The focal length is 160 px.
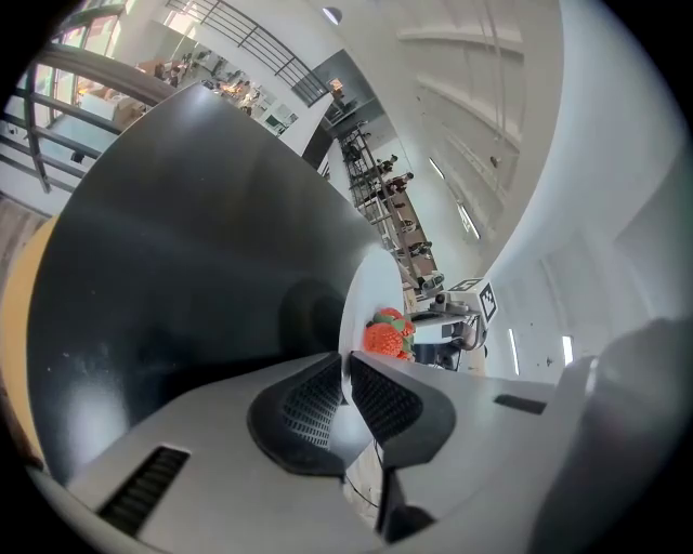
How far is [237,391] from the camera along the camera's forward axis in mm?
55

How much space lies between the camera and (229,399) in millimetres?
48

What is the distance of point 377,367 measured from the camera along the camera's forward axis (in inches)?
3.20

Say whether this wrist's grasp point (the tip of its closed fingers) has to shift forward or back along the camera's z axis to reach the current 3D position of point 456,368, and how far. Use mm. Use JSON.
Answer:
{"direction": "forward", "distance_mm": 115}

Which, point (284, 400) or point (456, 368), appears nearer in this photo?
point (284, 400)

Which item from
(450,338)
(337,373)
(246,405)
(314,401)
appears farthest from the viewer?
(450,338)

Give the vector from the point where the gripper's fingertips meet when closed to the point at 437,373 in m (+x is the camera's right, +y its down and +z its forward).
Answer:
(0.038, -0.004, -0.043)

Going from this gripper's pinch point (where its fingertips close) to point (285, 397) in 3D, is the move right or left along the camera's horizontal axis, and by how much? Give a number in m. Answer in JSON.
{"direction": "left", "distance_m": 0.032}

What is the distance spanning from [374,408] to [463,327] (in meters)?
0.222

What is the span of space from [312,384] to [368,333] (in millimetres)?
84

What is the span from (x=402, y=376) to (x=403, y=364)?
0.015 metres

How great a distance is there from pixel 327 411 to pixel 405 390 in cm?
5.7

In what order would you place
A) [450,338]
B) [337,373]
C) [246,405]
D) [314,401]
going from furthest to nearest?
[450,338] > [337,373] > [314,401] > [246,405]

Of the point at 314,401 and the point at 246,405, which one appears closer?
the point at 246,405

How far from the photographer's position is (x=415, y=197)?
14.354 feet

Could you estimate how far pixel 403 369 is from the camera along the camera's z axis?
0.247 ft

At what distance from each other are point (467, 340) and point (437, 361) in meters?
0.065

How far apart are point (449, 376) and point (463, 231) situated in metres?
5.348

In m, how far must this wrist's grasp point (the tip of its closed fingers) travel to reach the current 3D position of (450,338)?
0.192

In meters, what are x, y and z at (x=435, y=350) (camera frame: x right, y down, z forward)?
(0.160, 0.133, 0.247)

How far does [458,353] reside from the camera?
0.230 metres

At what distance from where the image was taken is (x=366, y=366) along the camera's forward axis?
0.287 ft

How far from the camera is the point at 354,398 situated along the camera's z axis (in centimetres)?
9.8

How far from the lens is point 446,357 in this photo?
23.6cm

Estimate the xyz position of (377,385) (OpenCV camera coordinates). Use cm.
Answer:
(1.8, 6.1, 7.8)

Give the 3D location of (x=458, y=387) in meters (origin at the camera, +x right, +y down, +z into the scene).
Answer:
(0.049, 0.049, 0.053)
